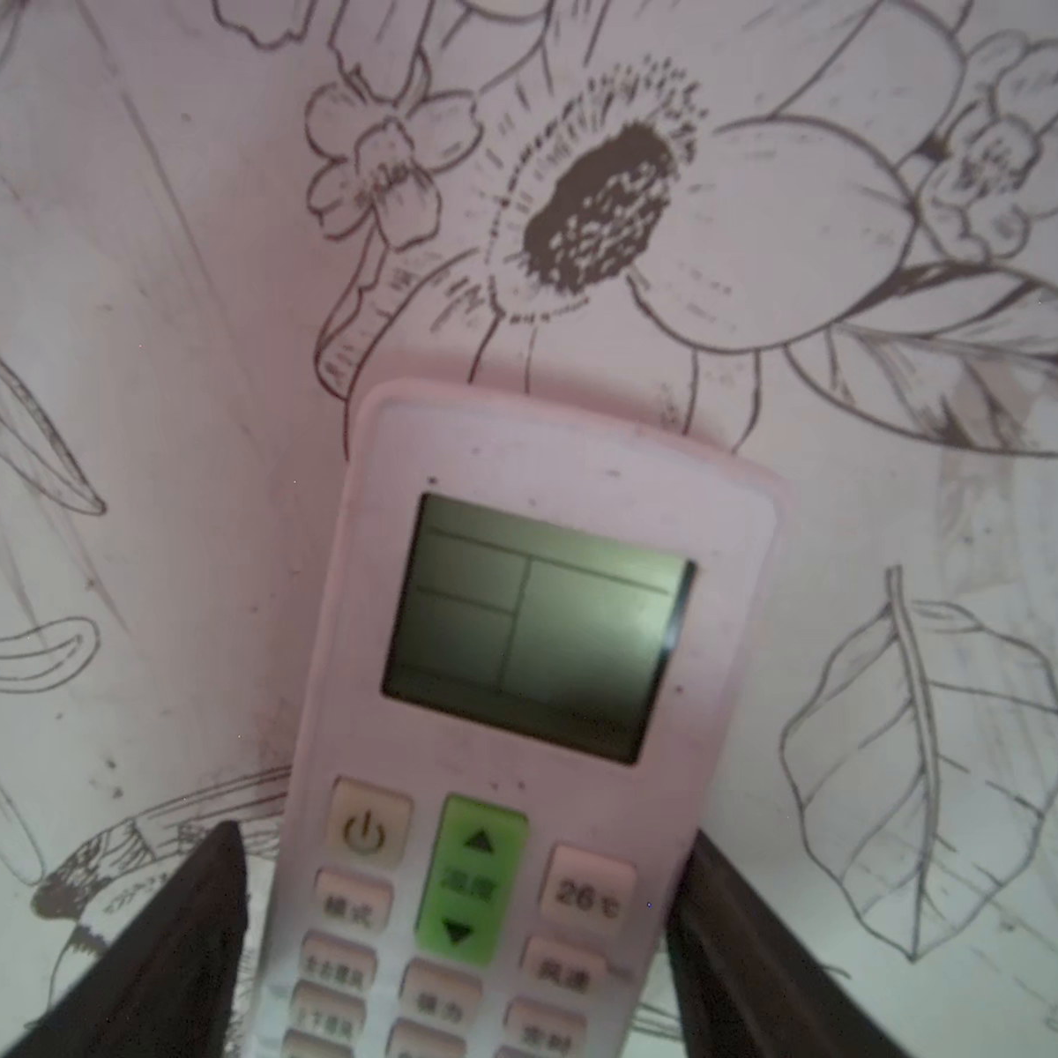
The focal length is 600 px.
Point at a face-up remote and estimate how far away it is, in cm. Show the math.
Position in the image: (554, 541)
Opposite edges: (303, 711), (706, 788)
Size in pixels = √((706 − 303)² + (788 − 711)²) = 410 px
Actual size ≈ 5.4 cm
Depth = focal length × actual size ÷ size in pixels = 600 × 5.4 ÷ 410 = 7.9 cm
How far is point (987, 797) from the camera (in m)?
0.09
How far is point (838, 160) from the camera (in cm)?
7.8
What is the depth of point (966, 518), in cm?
8.3
